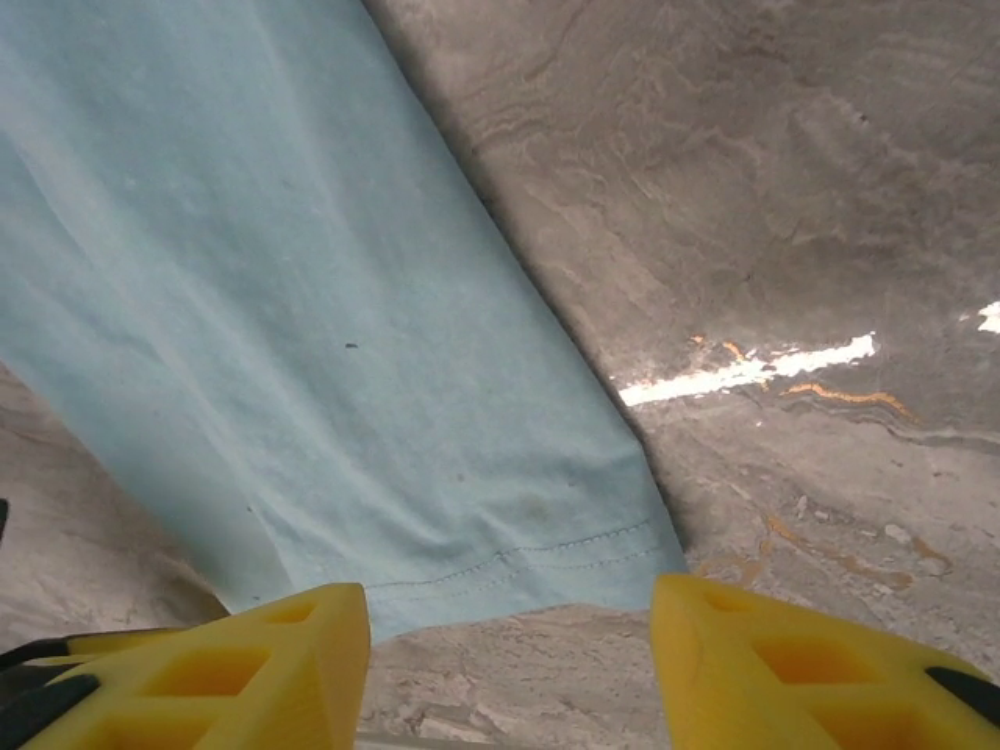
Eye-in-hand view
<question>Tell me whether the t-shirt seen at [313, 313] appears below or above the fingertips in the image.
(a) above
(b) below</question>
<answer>a</answer>
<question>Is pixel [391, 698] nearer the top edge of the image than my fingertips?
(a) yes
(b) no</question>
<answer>b</answer>
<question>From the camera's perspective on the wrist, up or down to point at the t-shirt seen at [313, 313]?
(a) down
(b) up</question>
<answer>b</answer>
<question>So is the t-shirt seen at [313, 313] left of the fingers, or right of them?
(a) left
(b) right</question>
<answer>a</answer>
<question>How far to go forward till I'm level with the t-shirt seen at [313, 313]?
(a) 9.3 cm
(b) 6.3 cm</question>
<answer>a</answer>
